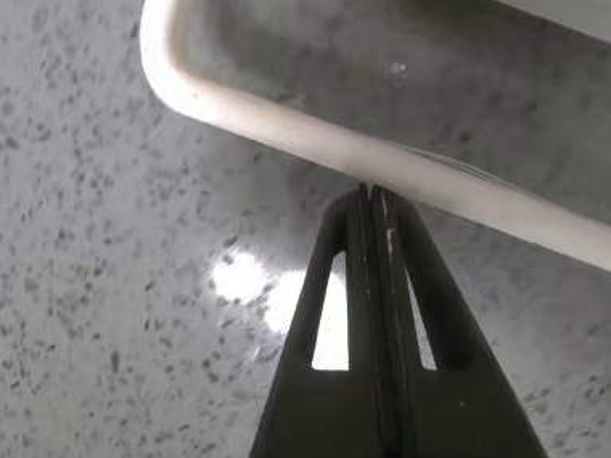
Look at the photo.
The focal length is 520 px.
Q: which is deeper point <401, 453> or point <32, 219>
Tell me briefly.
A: Point <32, 219>, by depth.
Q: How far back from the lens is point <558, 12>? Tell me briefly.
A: Somewhere near 14.1 centimeters.
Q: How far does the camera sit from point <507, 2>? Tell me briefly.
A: 14.5 centimeters from the camera.
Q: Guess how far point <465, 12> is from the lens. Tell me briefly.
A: Around 14.7 centimeters.
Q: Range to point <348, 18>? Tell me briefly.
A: Roughly 15.1 centimeters.
